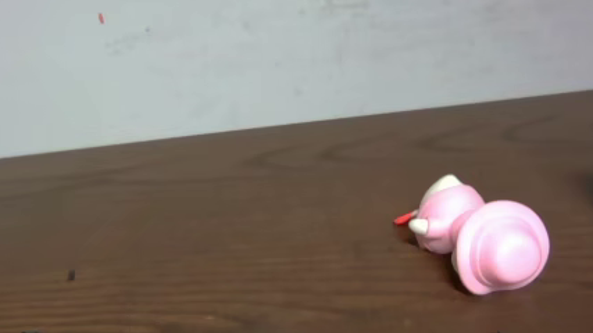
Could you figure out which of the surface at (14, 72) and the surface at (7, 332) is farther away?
It would be the surface at (14, 72).

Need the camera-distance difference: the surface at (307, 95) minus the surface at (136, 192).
About 10.3 centimetres.

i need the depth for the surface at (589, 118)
About 55.4 centimetres from the camera.

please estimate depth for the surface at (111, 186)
About 51.9 centimetres from the camera.

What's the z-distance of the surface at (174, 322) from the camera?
I'd say 32.3 centimetres.

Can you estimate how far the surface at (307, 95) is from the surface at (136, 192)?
Just about 25.2 centimetres.

